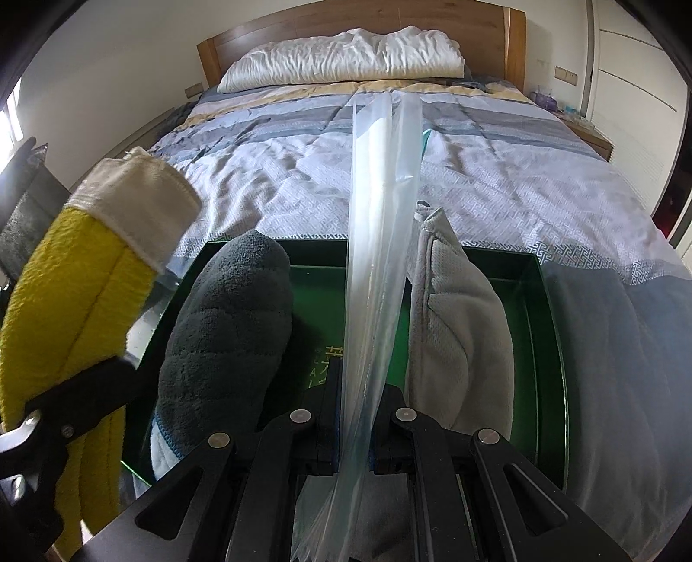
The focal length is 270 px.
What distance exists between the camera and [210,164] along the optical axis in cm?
44.5

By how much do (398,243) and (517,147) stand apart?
455 millimetres

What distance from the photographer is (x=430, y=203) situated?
0.26 meters

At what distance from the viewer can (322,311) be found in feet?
0.68

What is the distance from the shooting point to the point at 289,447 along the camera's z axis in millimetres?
65

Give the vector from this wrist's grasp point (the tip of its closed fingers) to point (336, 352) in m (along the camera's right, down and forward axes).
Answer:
(-0.010, 0.001, 0.056)

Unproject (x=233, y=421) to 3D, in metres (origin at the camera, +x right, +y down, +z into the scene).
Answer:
(-0.064, 0.068, 0.128)

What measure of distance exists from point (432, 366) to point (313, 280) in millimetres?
128

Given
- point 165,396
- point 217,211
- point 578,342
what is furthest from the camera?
point 217,211

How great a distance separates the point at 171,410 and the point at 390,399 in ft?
0.39

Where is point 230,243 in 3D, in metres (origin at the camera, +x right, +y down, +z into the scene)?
(-0.079, -0.036, 0.166)

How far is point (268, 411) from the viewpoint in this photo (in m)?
0.17

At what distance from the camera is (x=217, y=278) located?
149mm

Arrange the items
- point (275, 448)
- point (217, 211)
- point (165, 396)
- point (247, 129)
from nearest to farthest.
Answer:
point (275, 448) → point (165, 396) → point (217, 211) → point (247, 129)

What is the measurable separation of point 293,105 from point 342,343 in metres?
0.84

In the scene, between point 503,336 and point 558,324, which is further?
point 558,324

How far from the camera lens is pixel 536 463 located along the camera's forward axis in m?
0.12

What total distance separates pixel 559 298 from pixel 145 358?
1.115 feet

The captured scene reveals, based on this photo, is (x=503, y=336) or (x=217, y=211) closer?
(x=503, y=336)

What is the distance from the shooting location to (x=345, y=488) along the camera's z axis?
0.09 m

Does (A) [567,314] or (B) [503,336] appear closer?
(B) [503,336]

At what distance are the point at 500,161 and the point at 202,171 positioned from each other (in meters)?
0.53

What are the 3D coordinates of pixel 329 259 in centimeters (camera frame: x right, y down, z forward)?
(-1.7, -3.2, 22.3)

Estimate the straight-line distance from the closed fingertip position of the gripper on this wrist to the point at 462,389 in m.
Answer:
0.06

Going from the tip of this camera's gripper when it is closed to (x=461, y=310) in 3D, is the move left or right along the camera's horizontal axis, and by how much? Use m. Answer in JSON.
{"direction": "right", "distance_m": 0.058}

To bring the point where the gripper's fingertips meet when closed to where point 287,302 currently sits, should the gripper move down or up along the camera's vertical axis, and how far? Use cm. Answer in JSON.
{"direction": "up", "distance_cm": 3.3}

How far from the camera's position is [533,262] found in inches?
6.77
